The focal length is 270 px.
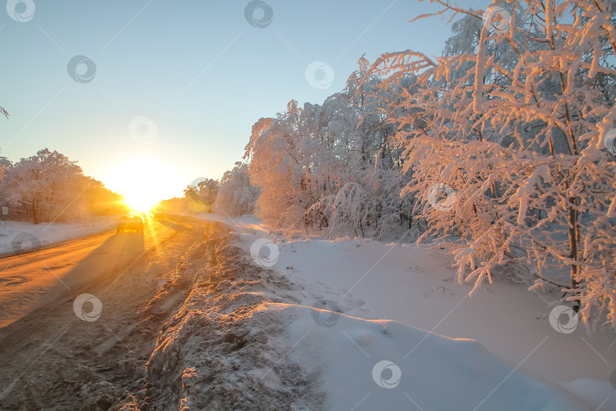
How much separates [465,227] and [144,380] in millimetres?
6224

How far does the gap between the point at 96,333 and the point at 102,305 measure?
4.50 ft

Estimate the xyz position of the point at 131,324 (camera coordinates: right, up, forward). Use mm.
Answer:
(-3027, -2046, 4711)

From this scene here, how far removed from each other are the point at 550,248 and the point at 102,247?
16620 mm

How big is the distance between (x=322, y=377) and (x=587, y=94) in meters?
4.26

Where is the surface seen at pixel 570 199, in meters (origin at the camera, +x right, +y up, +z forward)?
(3.56, 0.09, 3.71)

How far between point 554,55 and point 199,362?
448 cm

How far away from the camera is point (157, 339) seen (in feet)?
13.6

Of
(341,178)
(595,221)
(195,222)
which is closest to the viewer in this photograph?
(595,221)

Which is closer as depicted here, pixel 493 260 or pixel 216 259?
pixel 493 260

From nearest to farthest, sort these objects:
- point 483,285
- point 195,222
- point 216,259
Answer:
point 483,285 → point 216,259 → point 195,222

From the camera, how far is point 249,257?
772 centimetres

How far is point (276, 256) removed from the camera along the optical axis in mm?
8930

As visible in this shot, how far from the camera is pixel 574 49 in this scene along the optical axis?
248 centimetres

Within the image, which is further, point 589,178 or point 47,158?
point 47,158

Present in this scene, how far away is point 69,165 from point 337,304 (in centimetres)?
4642

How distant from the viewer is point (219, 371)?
246 centimetres

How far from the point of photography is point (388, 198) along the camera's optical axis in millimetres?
13945

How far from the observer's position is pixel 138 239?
1677 cm

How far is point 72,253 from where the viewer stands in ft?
38.7

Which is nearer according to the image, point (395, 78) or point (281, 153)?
point (395, 78)

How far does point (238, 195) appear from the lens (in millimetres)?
46250

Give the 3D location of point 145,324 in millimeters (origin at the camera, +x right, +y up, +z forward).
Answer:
(-2787, -2043, 4703)
